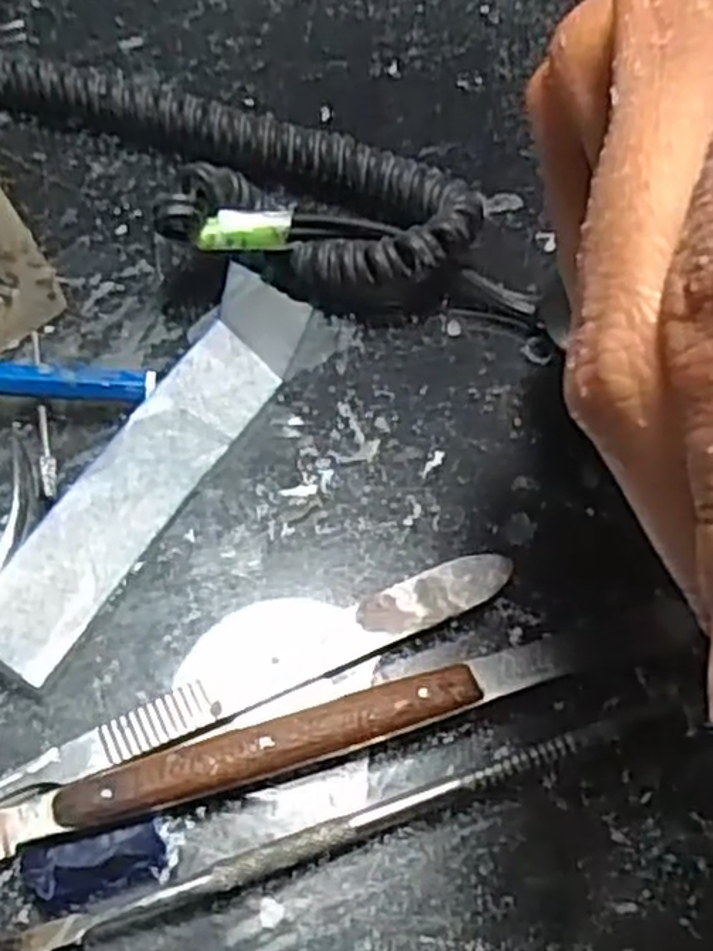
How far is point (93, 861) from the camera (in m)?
0.176
